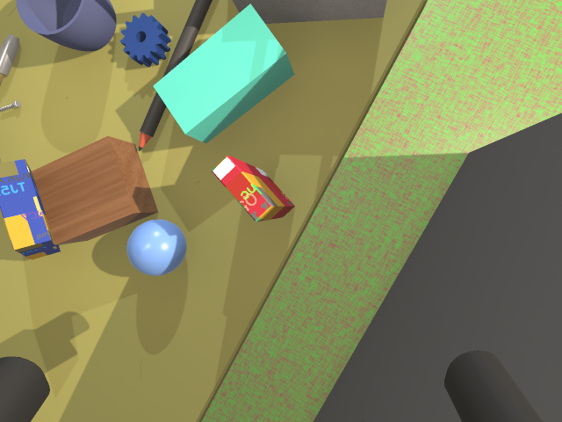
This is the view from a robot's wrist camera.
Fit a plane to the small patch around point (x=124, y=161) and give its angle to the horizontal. 90°
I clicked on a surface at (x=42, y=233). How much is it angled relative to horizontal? 42°
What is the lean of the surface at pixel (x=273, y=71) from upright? 0°
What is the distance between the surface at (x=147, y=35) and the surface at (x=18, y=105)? 14.1 centimetres
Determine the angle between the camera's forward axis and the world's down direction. 11°
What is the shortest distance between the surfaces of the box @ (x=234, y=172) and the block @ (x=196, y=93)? 4.6 centimetres
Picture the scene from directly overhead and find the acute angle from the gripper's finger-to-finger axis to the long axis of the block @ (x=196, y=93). 34°
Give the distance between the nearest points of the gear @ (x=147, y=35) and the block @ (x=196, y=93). 3.5 centimetres
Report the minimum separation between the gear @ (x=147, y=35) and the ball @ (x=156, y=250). 12.7 centimetres
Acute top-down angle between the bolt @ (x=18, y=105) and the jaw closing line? 12°
